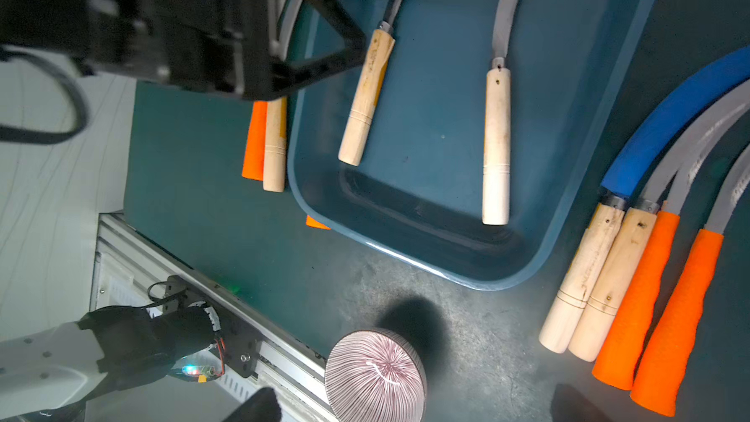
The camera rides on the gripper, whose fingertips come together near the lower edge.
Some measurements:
Prompt: If I wanted my jaws lined up with the orange handle at 661,372, how far would I slide sideways? Roughly is fine. Spell it out.
Response: Right twenty-one centimetres

Prompt: Give me the depth of the orange handle at 661,372. Roughly is fine. Spell it out.
Response: Twenty-three centimetres

